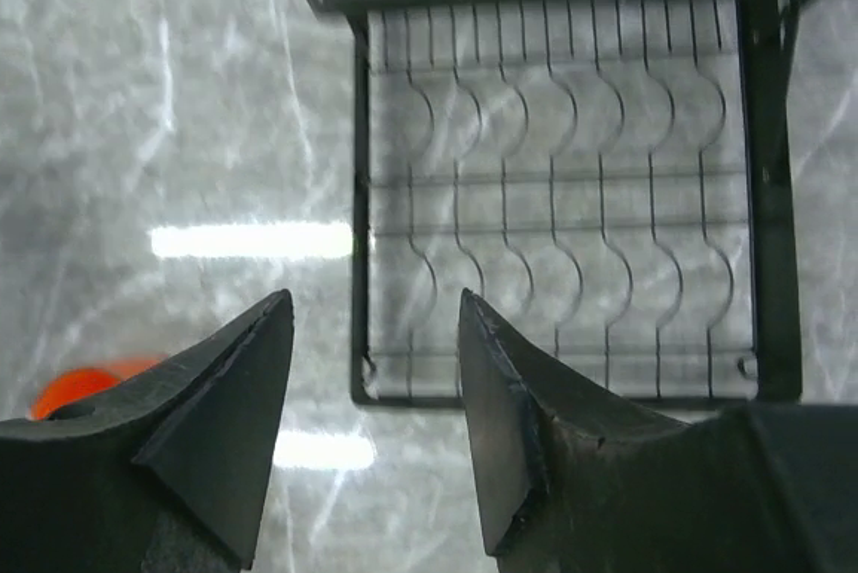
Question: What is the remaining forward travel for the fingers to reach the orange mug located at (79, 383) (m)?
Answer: 0.098 m along the approach axis.

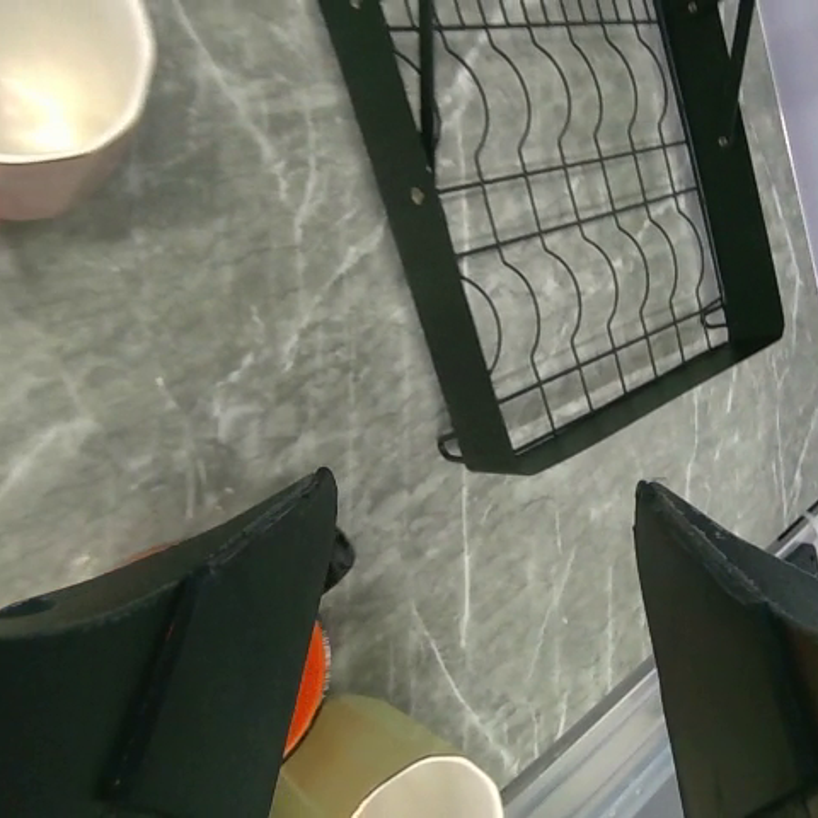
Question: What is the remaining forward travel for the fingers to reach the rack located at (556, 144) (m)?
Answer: 0.359 m along the approach axis.

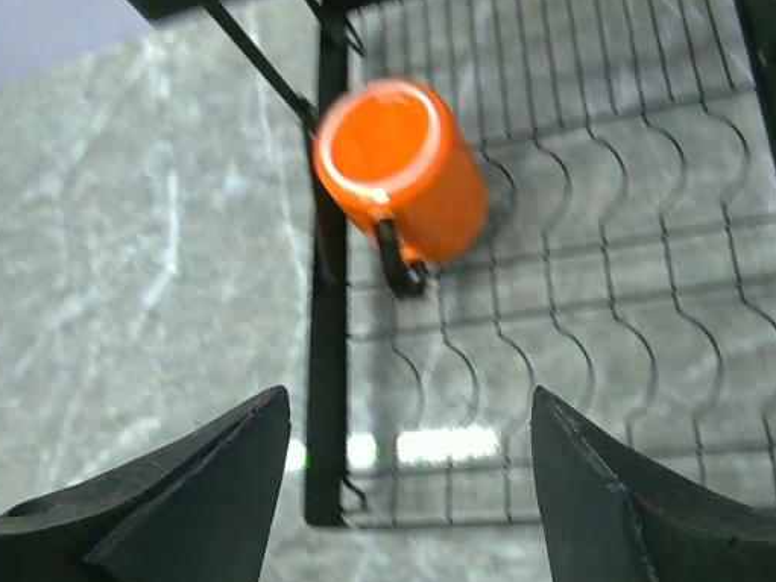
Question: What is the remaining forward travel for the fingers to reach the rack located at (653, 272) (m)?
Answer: 0.189 m along the approach axis.

